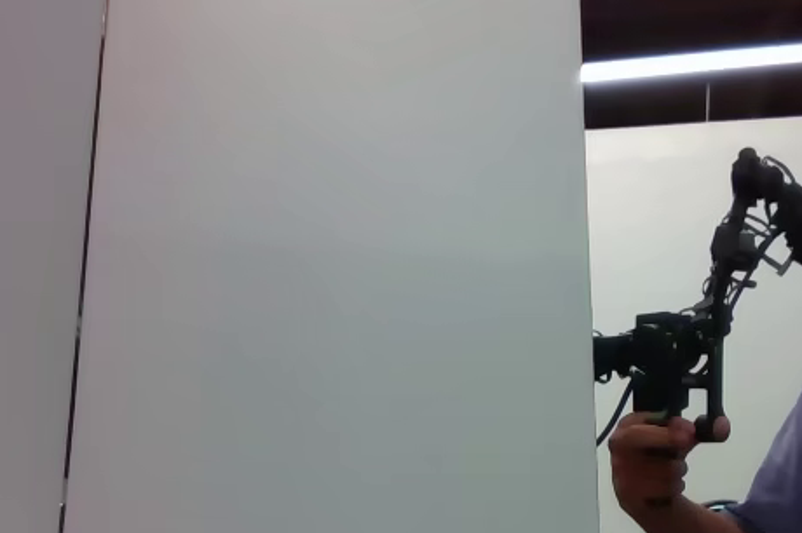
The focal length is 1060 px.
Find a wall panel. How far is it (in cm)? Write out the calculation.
Location: (326, 417)
Opposite edges: (75, 416), (593, 416)
Size in pixels = 593 - 75 = 518 px
Physical size ~ 39.1 cm
Distance from the camera = focal length * physical size / size in pixels = 1060 * 39.1 / 518 = 80.0 cm
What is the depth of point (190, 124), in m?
0.857
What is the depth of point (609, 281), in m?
3.783
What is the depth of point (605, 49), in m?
4.785
